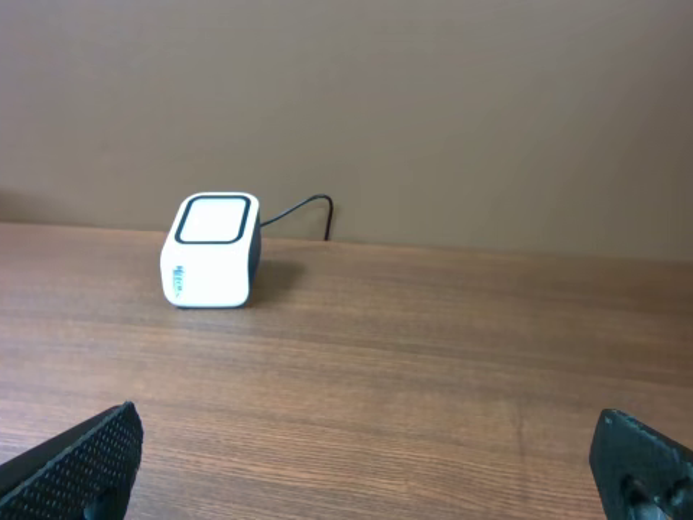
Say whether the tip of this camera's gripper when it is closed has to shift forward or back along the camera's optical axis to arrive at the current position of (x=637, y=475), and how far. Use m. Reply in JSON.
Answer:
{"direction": "back", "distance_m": 0.018}

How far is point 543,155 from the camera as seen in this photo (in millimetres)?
551

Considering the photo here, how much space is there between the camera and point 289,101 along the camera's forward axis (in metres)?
0.578

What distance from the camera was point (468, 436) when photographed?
0.331m

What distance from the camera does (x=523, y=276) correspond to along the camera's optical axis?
55.0 centimetres

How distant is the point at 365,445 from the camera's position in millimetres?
326

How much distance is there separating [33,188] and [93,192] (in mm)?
95

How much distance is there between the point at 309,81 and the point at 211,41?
0.413ft

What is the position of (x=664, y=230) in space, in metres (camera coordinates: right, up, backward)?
(0.398, 0.037, -0.564)

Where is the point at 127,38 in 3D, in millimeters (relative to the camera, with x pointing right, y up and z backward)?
(-267, 271, -578)

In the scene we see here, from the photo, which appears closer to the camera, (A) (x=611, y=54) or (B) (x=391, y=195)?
(A) (x=611, y=54)

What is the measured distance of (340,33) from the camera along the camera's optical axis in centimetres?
53.2

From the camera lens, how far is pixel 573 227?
1.914 feet

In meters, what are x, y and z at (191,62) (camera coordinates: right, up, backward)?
(-0.189, 0.241, -0.578)

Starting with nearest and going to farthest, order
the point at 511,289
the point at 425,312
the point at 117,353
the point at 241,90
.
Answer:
1. the point at 117,353
2. the point at 425,312
3. the point at 511,289
4. the point at 241,90

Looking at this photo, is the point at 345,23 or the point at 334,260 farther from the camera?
the point at 334,260

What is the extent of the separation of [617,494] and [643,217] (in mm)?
583

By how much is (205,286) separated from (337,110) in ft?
0.863

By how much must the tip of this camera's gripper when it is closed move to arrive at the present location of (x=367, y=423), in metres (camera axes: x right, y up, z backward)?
(0.012, -0.086, -0.249)

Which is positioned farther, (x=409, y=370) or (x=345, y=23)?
(x=345, y=23)

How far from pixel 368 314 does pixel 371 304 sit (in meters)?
0.020

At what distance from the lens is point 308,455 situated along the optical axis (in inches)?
12.57

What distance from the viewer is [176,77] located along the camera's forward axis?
0.589m

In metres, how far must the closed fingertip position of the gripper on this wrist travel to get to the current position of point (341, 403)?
0.280

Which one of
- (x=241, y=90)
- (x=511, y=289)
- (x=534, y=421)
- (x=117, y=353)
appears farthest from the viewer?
(x=241, y=90)

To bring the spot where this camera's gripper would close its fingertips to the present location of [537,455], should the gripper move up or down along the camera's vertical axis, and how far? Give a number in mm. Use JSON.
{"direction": "down", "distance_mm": 99}

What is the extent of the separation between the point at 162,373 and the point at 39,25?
0.486 meters
